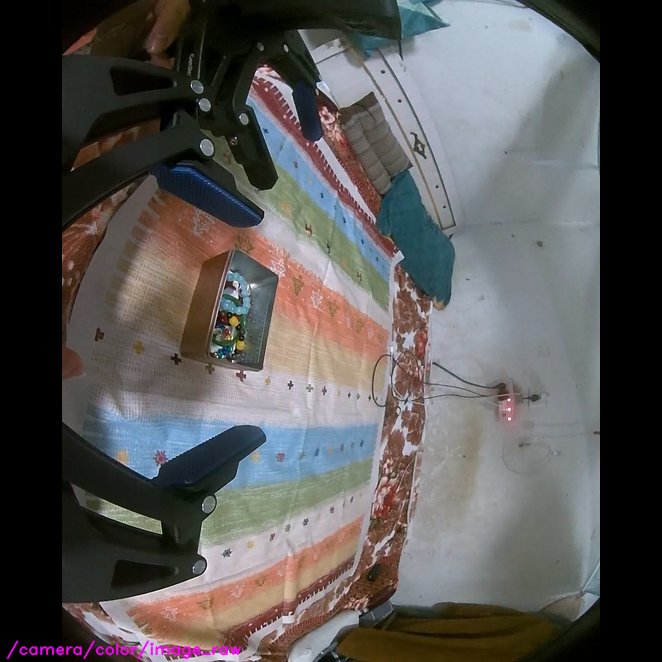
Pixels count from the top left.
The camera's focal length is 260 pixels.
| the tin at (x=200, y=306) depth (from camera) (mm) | 280 |
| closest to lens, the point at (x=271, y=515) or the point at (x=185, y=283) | point at (x=185, y=283) |
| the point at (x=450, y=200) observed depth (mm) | 1065 |
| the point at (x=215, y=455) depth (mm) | 81 |
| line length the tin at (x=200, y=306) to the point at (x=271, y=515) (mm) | 391 |
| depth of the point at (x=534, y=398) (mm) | 785 |
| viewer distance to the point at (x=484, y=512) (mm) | 719 |
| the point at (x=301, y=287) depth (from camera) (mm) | 489 |
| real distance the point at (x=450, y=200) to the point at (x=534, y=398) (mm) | 1020 |
